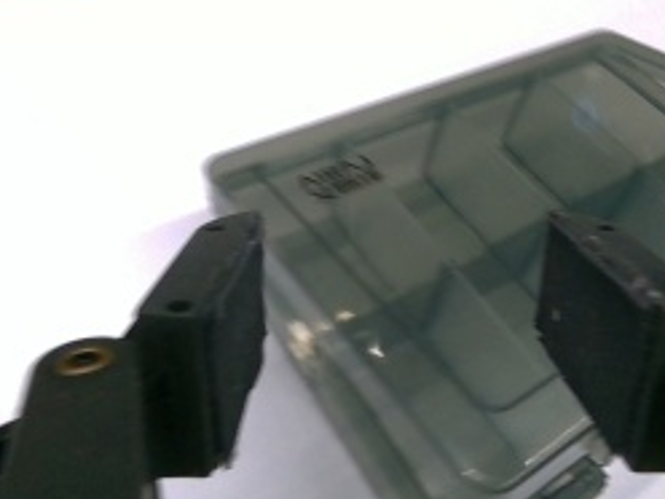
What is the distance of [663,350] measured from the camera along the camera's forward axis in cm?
7.5

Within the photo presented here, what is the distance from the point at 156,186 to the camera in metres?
0.241

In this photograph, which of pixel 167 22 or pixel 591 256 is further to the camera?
pixel 167 22

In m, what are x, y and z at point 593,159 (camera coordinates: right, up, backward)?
(0.106, 0.036, -0.229)

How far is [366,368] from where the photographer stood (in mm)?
154

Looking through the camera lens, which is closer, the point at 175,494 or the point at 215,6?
the point at 175,494

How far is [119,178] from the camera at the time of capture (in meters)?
0.242

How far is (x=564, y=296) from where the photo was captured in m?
0.102

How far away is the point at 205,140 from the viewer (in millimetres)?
259

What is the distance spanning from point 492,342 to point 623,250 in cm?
7.8

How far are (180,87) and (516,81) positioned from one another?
6.07 inches

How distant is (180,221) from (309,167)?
0.062 metres

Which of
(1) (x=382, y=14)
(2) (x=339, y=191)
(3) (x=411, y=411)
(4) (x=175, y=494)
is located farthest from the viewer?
(1) (x=382, y=14)

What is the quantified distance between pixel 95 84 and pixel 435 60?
0.172m

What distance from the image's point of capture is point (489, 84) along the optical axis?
235mm

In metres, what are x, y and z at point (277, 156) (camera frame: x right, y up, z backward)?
(-0.018, 0.031, -0.199)

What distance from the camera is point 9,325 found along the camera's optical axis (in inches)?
7.77

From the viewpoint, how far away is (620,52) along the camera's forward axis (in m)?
0.260

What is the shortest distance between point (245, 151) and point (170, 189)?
5.7cm

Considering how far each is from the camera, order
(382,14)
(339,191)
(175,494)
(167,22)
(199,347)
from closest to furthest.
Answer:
(199,347) < (175,494) < (339,191) < (167,22) < (382,14)

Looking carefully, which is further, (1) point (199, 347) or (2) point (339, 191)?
(2) point (339, 191)

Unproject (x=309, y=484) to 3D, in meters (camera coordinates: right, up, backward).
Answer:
(-0.007, -0.071, -0.174)
